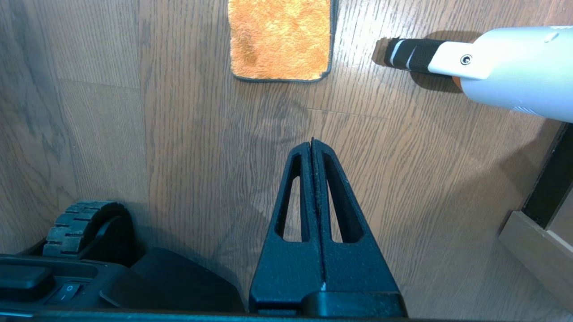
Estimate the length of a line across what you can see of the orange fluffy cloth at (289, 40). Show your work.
True span ≈ 13.9 cm
Edge pixels: (230, 40), (332, 40)
Span in the image = 332 - 230 = 102 px
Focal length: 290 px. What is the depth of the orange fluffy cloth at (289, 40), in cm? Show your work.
Depth = focal length × true span / span in the image = 290 × 13.9 / 102 = 39.5 cm
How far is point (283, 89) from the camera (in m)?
0.421
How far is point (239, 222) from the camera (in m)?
0.508
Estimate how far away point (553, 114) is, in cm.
23.9
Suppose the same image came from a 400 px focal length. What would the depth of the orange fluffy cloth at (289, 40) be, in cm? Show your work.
Depth = focal length × true span / span in the image = 400 × 13.9 / 102 = 54.5 cm
